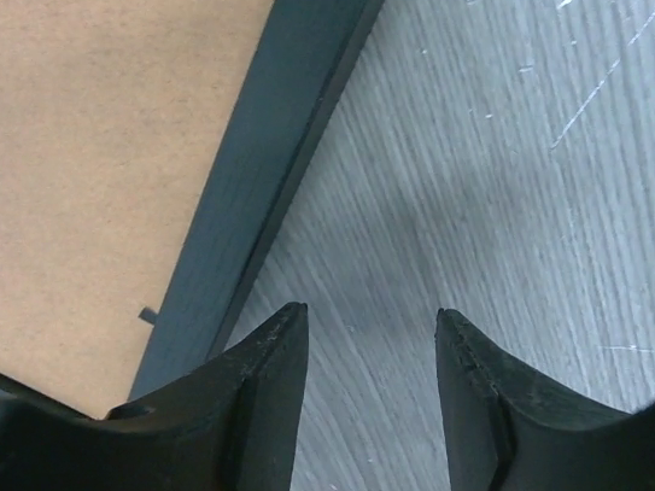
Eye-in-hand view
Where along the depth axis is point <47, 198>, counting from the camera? 0.154 m
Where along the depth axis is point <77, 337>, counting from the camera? 0.174 m
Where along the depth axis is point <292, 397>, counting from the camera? 0.122 m
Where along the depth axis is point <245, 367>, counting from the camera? 0.097 m
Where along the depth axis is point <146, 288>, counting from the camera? 0.159 m
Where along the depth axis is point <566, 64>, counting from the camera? 0.126 m
